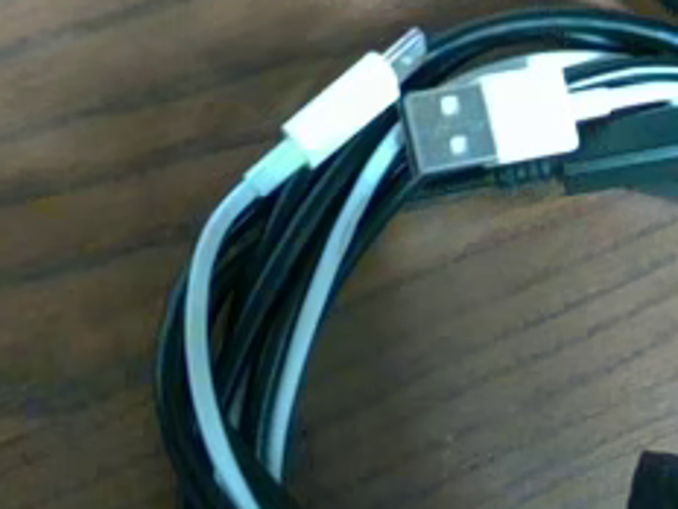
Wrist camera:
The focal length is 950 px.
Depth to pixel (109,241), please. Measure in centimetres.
15.5
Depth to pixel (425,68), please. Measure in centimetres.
14.9
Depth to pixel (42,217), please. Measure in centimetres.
15.5
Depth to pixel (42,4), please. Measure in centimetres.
16.3
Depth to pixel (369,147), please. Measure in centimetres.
14.5
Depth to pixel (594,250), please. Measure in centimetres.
16.6
